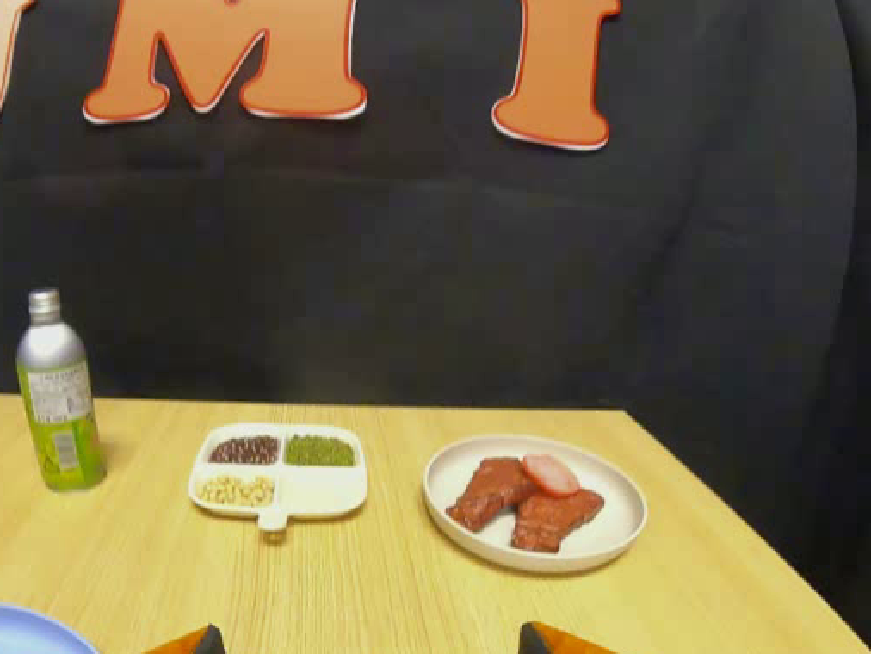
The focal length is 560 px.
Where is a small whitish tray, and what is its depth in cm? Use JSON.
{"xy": [312, 491], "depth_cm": 47.5}
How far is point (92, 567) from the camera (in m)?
0.369
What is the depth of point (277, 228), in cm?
65.3
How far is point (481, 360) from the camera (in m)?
0.741
